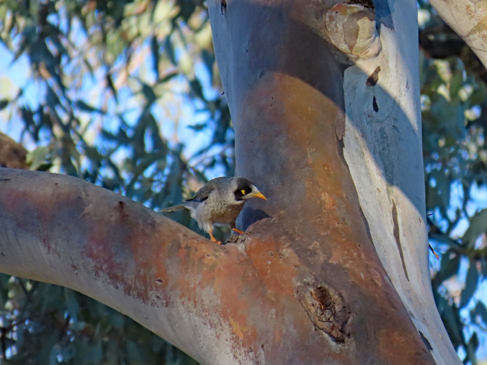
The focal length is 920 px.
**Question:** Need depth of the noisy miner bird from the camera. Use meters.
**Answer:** Maybe 1.78 meters.

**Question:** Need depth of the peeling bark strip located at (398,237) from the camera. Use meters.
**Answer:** Maybe 1.44 meters.

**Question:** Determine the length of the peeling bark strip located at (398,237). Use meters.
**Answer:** It measures roughly 0.13 meters.

